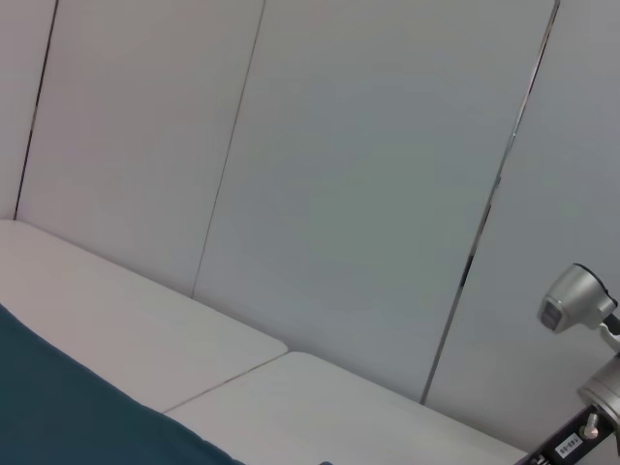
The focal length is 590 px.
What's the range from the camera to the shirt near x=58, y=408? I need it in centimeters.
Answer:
53.3
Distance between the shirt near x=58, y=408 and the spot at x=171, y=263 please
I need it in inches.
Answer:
17.1
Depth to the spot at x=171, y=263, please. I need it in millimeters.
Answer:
953
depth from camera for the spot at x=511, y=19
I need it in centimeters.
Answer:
72.2
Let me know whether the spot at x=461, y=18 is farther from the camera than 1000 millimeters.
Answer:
No
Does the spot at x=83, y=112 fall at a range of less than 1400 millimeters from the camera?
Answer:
Yes
